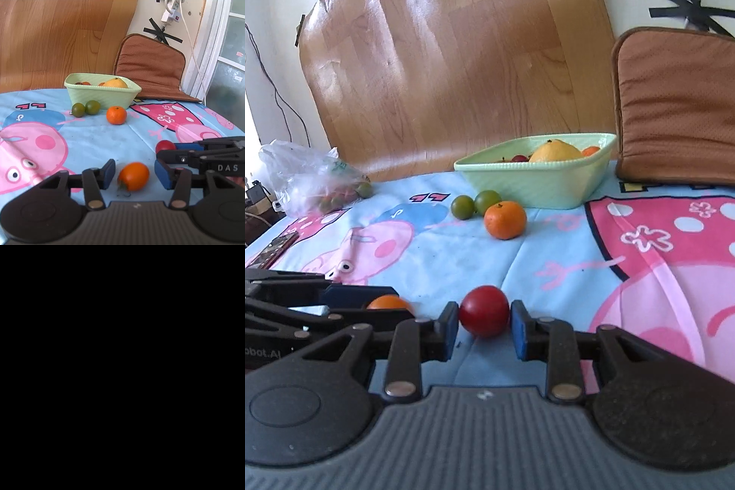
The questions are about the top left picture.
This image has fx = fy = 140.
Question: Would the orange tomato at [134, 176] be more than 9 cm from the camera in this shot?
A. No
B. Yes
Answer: B.

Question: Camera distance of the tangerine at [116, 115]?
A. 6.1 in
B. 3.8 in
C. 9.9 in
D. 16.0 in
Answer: C.

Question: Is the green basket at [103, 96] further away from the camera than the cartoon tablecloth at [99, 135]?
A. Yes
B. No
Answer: A.

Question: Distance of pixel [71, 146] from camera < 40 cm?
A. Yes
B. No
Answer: A.

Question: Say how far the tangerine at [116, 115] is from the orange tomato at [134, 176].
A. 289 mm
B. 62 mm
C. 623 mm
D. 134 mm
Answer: D.

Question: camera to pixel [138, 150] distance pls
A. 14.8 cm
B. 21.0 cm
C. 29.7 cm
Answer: B.

